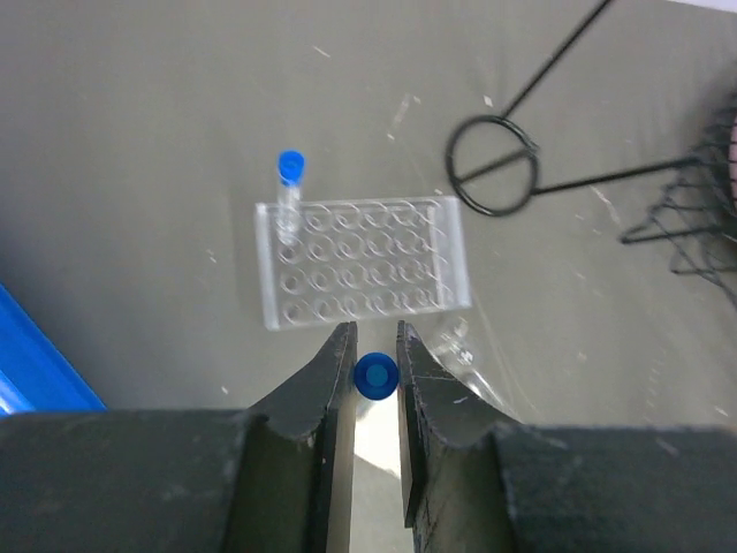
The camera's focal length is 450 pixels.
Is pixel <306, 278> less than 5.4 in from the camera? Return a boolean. false
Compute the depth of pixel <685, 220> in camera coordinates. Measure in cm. 41.3 cm
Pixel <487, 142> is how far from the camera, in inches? 14.1 in
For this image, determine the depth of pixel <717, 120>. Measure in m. 0.433 m
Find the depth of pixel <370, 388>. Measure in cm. 12.3 cm
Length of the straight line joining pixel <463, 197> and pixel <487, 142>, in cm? 5.3 cm
